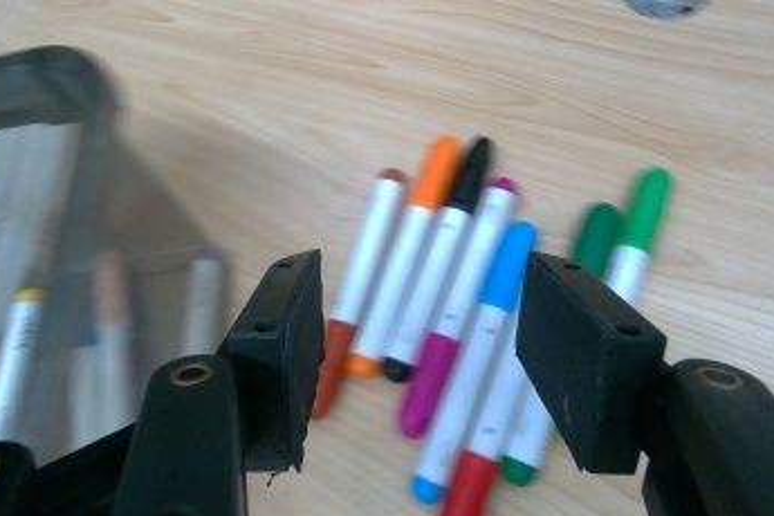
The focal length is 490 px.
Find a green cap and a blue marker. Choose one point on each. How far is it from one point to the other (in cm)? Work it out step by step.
Green cap: pixel (649, 198), depth ≈ 22.7 cm
Blue marker: pixel (494, 310), depth ≈ 22.3 cm
Gap in the image plane ≈ 9.1 cm
Depth gap = 22.7 - 22.3 = 0.4 cm
Total distance = √(gap in the image plane² + depth gap²) = √(9.1² + 0.4²) = 9.1 cm
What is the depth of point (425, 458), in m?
0.207
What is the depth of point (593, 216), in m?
0.230
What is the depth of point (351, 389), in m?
0.237
